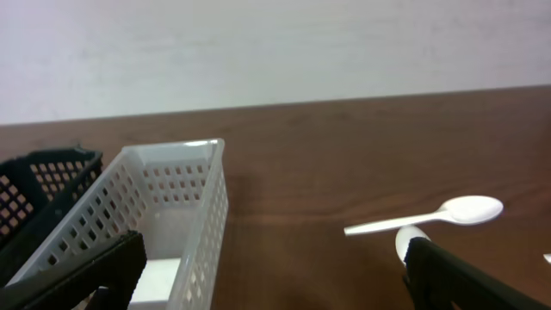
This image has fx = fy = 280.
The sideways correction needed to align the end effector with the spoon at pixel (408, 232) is 5.6 in right.
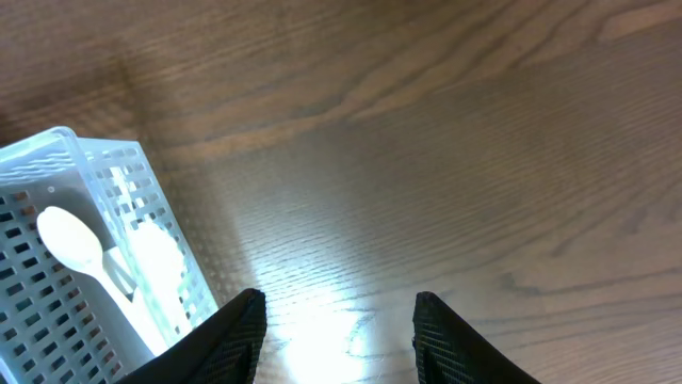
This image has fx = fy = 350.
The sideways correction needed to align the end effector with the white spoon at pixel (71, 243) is 9.0 in left.
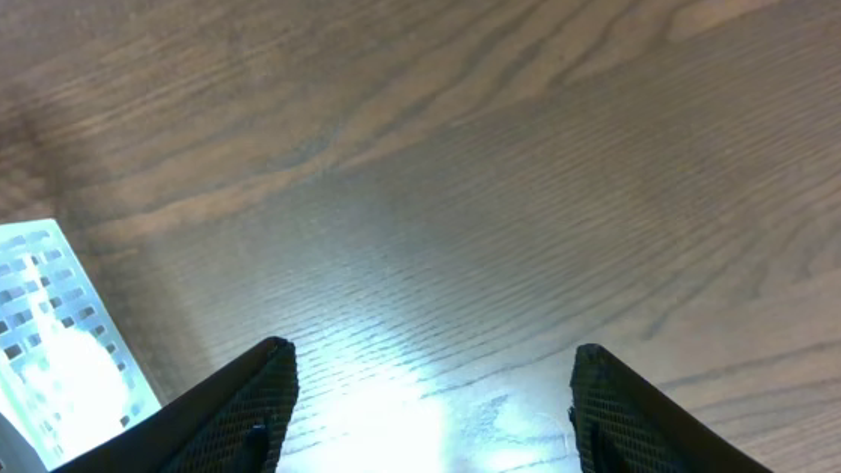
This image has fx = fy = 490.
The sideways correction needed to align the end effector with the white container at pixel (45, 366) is 8.2 in left.
